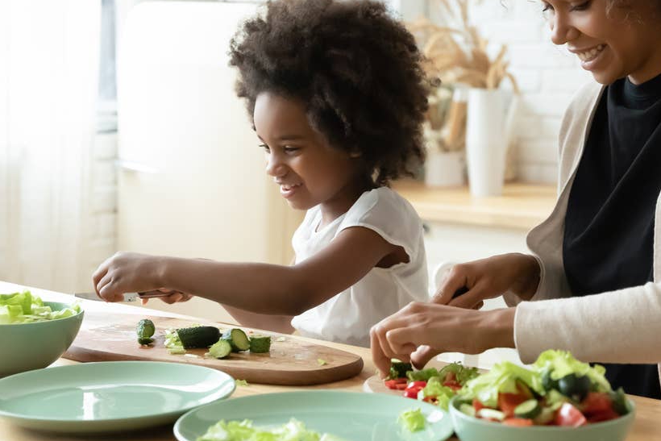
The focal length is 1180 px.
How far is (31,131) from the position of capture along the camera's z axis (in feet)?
11.4

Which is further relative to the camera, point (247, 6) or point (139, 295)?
point (247, 6)

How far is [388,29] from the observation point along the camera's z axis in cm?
202

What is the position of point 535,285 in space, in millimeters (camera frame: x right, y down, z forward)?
(304, 97, 1744)

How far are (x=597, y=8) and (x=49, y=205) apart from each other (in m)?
2.36

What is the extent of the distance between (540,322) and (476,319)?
0.07 metres

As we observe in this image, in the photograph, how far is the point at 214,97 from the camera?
132 inches

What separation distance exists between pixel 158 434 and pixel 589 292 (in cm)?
73

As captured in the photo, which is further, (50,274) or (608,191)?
(50,274)

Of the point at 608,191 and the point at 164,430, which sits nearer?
the point at 164,430

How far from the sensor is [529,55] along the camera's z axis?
364cm

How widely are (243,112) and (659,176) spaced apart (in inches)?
73.0

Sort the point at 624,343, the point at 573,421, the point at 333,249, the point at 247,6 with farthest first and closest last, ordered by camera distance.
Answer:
the point at 247,6, the point at 333,249, the point at 624,343, the point at 573,421

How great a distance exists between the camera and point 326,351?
1.54 m

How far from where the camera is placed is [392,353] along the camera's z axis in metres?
1.32

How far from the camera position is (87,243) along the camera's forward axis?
12.1 feet

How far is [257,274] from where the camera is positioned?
177 cm

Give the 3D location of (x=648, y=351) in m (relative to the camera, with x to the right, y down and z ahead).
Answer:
(0.34, 0.14, 1.25)

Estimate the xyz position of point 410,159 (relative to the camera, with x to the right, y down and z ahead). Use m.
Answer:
(0.14, -0.11, 2.07)

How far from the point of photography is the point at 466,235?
3231 mm

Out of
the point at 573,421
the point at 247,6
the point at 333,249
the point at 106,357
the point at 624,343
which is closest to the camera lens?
the point at 573,421

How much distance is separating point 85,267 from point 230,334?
7.37 ft

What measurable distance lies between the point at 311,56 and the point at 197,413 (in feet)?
2.91
